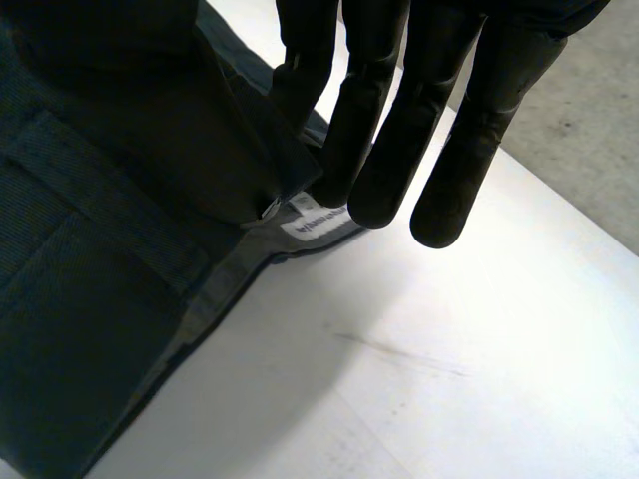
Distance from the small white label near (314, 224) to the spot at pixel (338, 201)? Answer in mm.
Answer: 102
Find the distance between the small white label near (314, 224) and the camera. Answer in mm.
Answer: 243
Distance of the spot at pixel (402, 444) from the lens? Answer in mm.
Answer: 171
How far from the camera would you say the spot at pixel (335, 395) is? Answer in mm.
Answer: 173
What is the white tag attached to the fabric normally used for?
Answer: It is normally used to show information such as the brand, size or care instructions.
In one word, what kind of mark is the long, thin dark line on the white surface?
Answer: Scratch
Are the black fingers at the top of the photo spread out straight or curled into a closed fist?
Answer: The black fingers are extended rather than curled into a closed fist.
